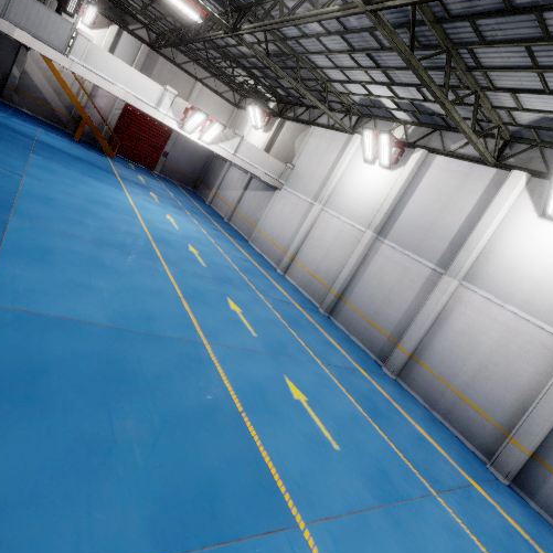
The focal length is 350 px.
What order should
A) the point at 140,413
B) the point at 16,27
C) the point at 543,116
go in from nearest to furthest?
the point at 140,413, the point at 543,116, the point at 16,27

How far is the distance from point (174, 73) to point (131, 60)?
10.1 ft

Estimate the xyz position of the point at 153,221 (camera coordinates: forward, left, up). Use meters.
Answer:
(14.87, 5.23, 2.40)

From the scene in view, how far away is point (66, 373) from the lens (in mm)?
5136

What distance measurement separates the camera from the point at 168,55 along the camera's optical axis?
81.6 feet

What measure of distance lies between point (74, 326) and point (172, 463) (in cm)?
297

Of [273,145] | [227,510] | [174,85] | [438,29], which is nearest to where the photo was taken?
[227,510]

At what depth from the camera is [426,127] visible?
47.3 ft

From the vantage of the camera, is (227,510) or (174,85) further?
(174,85)

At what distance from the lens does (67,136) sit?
22.7 metres

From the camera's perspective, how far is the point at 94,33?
22.3m

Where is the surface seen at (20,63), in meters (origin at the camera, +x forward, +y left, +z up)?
(21.18, 16.19, 13.51)

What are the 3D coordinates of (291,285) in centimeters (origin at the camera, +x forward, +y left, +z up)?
(1758, -76, -36)

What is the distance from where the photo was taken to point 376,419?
29.9ft

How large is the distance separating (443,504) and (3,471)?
7420 millimetres

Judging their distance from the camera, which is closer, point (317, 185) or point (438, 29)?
point (438, 29)

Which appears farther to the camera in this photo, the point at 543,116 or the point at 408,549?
the point at 543,116

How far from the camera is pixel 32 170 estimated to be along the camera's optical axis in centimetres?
1245

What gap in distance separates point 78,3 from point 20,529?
27.7 metres

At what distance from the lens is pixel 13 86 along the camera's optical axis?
21.6 metres

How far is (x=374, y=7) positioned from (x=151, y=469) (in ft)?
29.9

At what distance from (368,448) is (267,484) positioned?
3.15m

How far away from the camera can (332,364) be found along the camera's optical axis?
10.9m
